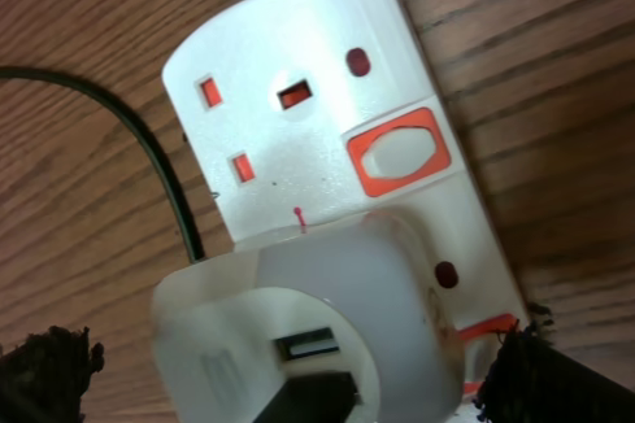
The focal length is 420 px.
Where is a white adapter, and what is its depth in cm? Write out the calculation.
Pixel: (296, 81)
Endpoints: (157, 287), (464, 163)
Size in the image = √((464 - 157)² + (287 - 163)²) = 331 px
Actual size ≈ 7.9 cm
Distance = focal length · actual size / size in the image = 420 · 7.9 / 331 = 10.0 cm
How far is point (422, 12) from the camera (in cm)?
11.3
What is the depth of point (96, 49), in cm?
15.7
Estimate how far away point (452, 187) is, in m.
0.100
